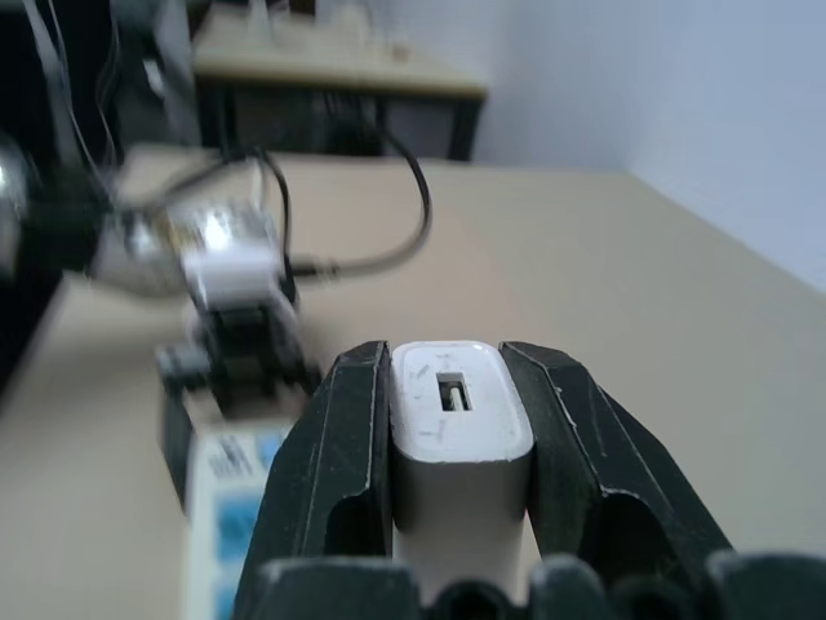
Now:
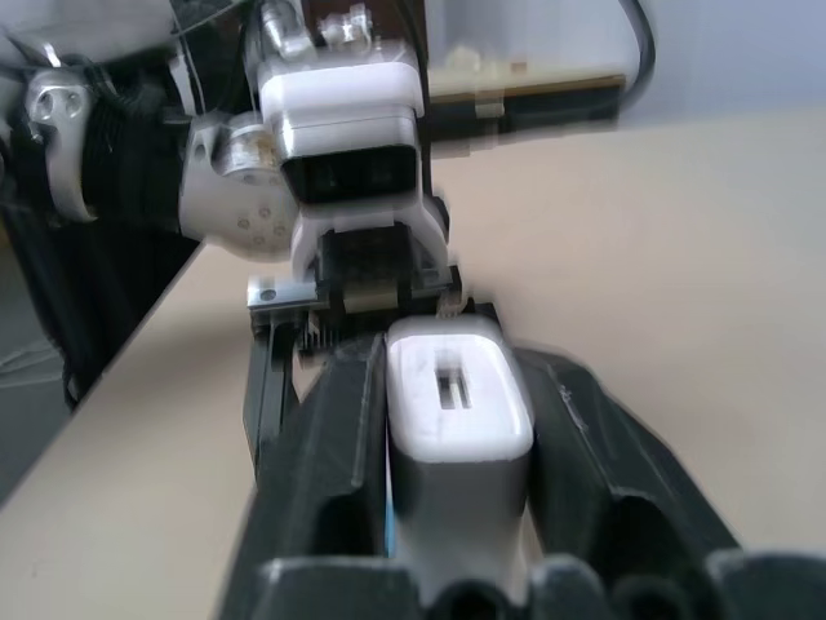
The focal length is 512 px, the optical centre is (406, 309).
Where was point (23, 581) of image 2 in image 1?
out of view
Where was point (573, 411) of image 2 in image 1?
on the gripper
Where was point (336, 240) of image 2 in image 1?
[220, 315]
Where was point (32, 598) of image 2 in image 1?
out of view
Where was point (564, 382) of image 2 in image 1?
on the gripper
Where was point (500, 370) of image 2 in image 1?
on the gripper
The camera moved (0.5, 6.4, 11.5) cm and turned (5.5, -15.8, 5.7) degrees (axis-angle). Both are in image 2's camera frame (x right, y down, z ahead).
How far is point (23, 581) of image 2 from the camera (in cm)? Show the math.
Match in image 1: out of view, so can't triangulate
Estimated depth ≈ 17.0 cm
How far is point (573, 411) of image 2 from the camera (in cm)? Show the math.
Match in image 1: it moves with the camera, so can't triangulate
Estimated depth ≈ 6.8 cm
